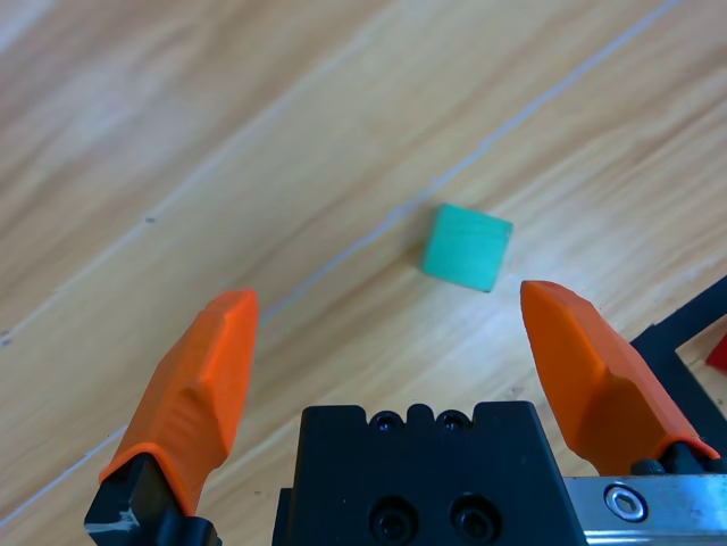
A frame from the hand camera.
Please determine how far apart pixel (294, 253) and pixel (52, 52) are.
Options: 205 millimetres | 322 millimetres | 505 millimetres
205 millimetres
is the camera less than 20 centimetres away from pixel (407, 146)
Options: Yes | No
No
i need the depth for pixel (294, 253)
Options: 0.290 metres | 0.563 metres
0.290 metres
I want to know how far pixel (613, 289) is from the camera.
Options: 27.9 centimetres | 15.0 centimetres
27.9 centimetres
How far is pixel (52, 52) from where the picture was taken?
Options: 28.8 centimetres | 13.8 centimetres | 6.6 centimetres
28.8 centimetres
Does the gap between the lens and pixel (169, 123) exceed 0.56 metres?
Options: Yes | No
No
